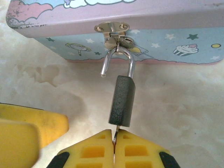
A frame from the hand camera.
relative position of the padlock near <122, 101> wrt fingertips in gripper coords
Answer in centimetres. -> 0.5 centimetres to the right / 2.8 centimetres up / 0.1 centimetres forward
